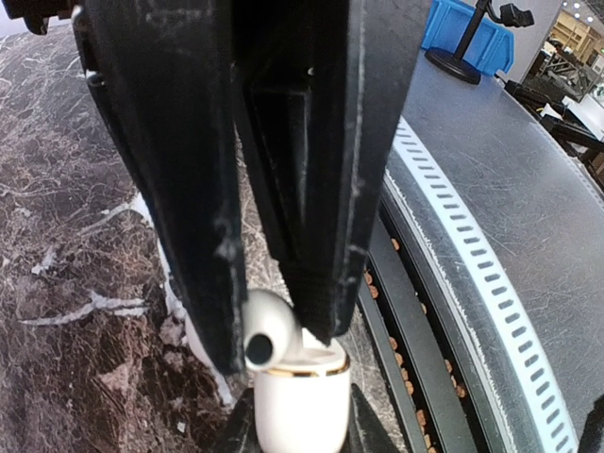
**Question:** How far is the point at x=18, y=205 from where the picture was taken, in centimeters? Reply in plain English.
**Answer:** 15.8 cm or so.

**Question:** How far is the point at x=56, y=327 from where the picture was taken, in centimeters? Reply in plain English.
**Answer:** 12.5 cm or so.

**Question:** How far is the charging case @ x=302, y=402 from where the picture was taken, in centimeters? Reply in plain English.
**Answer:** 5.8 cm or so.

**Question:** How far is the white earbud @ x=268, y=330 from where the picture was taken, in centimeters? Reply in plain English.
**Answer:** 5.6 cm or so.

